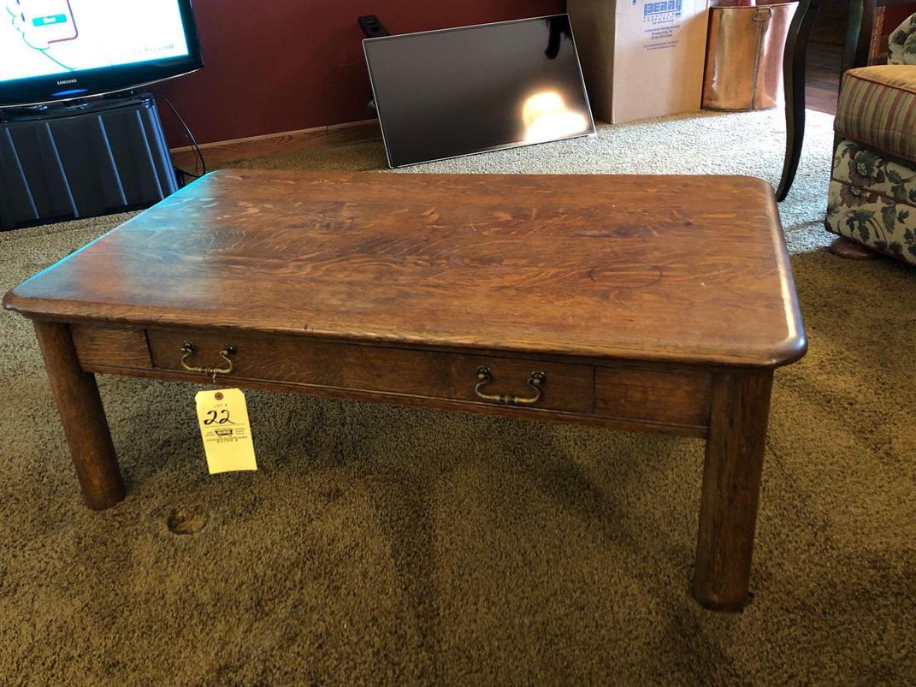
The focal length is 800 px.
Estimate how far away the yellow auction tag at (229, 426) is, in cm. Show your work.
Edges: (218, 388), (233, 472)
True size ~ 12.0 cm
Apparent size = sqrt((233 - 218)**2 + (472 - 388)**2) = 85 px
Depth = focal length * true size / apparent size = 800 * 12.0 / 85 = 112.9 cm
